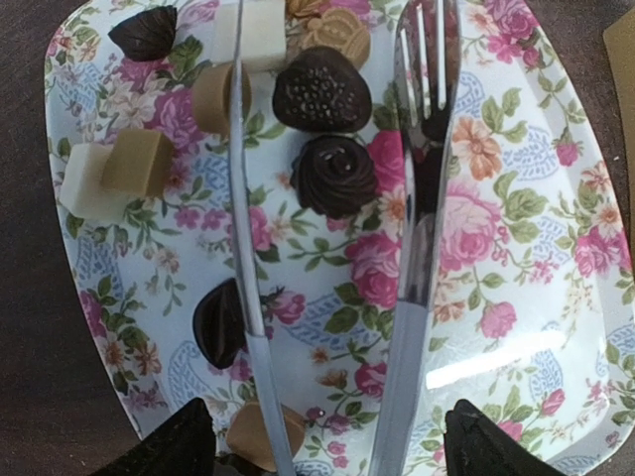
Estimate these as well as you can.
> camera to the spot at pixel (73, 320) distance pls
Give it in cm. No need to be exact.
Roughly 12 cm.
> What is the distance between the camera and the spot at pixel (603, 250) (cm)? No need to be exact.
The depth is 11 cm.
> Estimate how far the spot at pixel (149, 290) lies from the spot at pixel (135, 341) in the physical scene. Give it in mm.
approx 23 mm
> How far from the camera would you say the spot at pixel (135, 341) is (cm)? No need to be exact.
It's roughly 12 cm from the lens.
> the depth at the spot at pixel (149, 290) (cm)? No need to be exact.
Estimated at 12 cm.
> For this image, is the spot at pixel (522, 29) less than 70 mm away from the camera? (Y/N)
N
